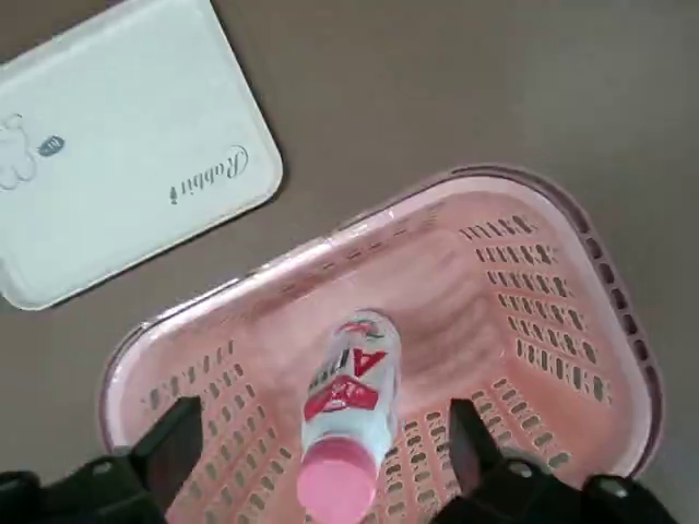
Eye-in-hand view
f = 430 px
My fingers need to get to the pink basket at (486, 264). Left or right, up or down, forward or back, by how much each? I need it in centimeters. Round it. Digits only. Use signs: + is right and down and forward.

[12, -3, 21]

